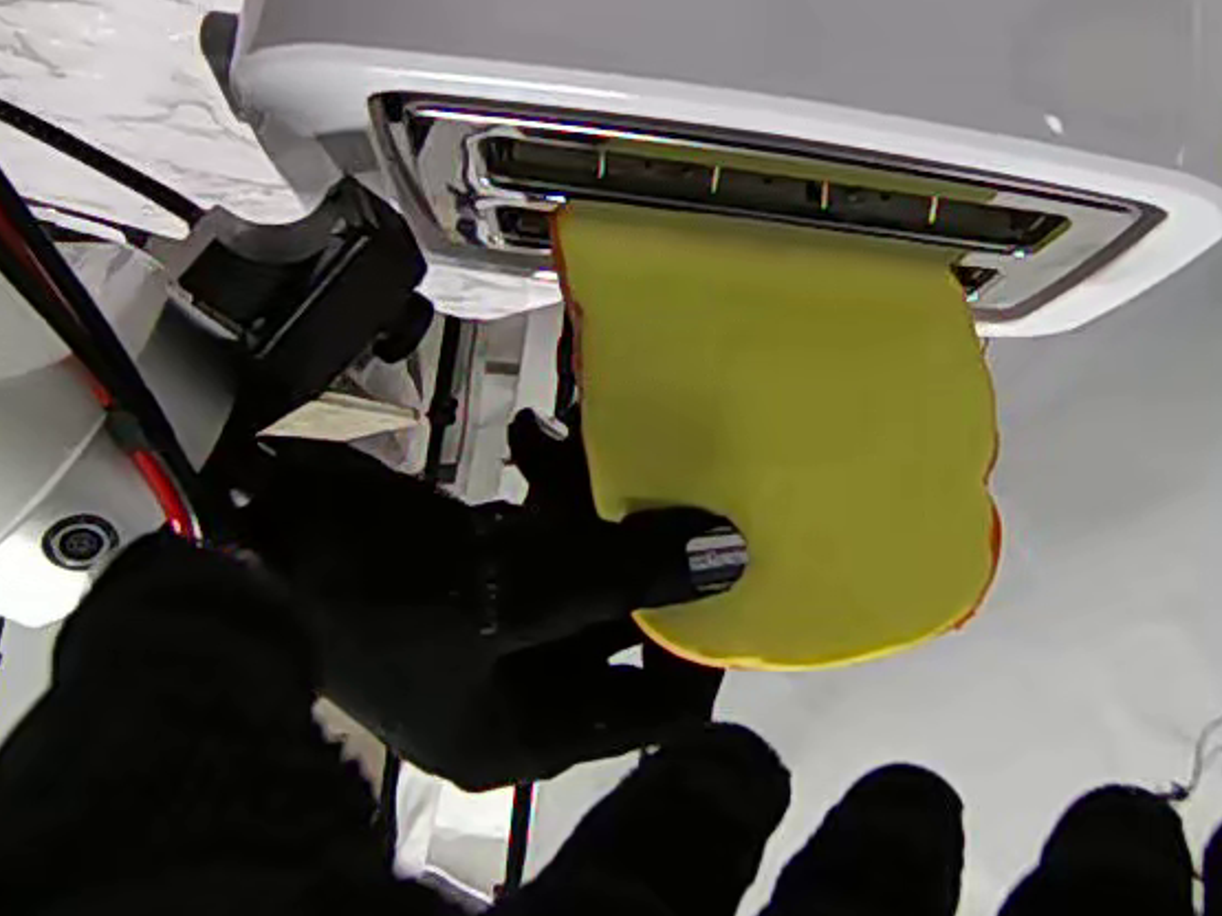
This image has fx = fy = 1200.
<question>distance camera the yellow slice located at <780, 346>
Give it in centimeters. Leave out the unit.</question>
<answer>29.5</answer>
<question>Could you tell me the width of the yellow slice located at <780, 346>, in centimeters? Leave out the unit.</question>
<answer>10.0</answer>
